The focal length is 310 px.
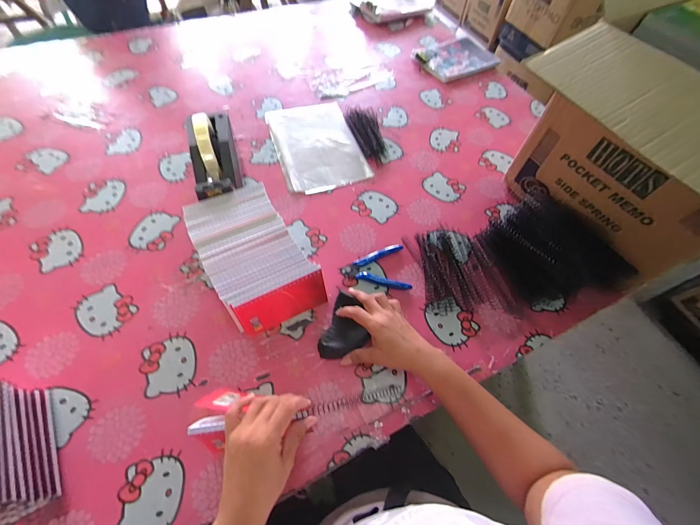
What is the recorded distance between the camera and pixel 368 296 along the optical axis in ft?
1.580

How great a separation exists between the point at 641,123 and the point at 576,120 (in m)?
0.163

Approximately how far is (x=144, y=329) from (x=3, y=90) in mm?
763

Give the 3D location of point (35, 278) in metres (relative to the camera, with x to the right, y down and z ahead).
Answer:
(-0.507, 0.025, 0.505)

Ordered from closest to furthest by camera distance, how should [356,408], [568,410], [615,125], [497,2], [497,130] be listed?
[615,125] → [356,408] → [497,130] → [568,410] → [497,2]

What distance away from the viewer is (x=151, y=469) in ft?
1.278

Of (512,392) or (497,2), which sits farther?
(497,2)

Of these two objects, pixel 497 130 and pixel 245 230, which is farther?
pixel 497 130

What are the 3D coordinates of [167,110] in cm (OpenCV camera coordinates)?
(-42.6, -35.6, 73.2)

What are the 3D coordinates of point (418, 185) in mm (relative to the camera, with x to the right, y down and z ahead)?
(143, -162, 655)

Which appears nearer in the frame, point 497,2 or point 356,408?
point 356,408

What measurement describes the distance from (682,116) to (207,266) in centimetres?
59.7

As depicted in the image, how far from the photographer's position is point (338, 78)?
0.841 m

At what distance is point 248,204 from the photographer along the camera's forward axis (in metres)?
0.505

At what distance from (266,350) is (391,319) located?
0.192 metres

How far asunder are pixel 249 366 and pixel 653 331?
176.6cm

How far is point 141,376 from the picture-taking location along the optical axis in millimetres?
441

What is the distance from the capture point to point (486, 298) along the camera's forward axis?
20.53 inches

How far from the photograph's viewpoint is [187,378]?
0.443 m

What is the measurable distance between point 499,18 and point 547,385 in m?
1.874

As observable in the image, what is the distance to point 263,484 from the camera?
0.305 meters

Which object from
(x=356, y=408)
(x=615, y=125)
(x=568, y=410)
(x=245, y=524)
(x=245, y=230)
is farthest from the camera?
(x=568, y=410)

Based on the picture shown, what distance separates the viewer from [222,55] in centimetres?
86.2
